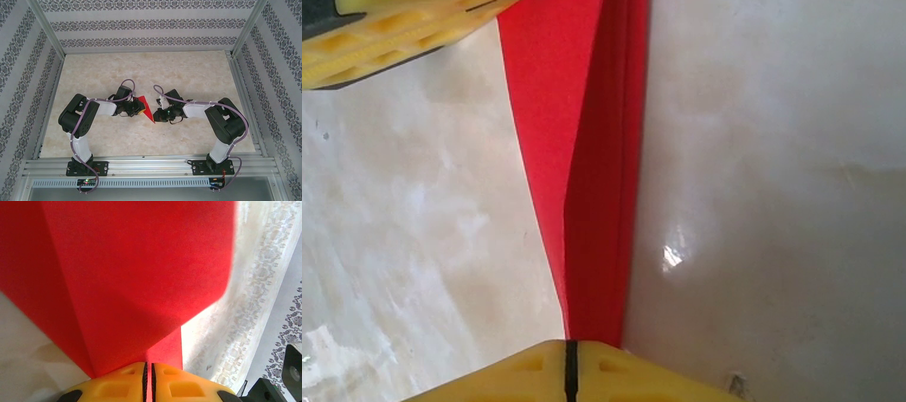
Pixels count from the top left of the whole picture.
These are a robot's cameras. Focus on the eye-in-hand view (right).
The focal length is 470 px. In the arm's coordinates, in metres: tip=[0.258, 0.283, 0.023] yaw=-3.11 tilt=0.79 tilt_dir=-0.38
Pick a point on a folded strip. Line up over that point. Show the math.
Folded strip: pixel (594, 158)
Going straight down, the gripper lands at: (614, 341)
Offset right in the picture: about 0.000 m
Offset up in the picture: about 0.041 m
Picture right, in the arm's axes = (cos(yaw), sin(yaw)) = (cos(-3.11), sin(-3.11)) = (-1.000, -0.032)
Picture up, in the arm's axes = (-sin(yaw), cos(yaw)) = (0.032, -1.000)
Move = offset right * picture right + offset up * picture up = 0.000 * (-1.000, -0.032) + 0.041 * (0.032, -1.000) = (0.001, -0.041) m
Target = tip + move = (0.258, 0.283) + (0.001, -0.041) = (0.259, 0.242) m
Distance to move = sqrt(0.001^2 + (-0.041)^2) = 0.041 m
Lined up already (within 0.02 m)? 0.041 >= 0.02, so no
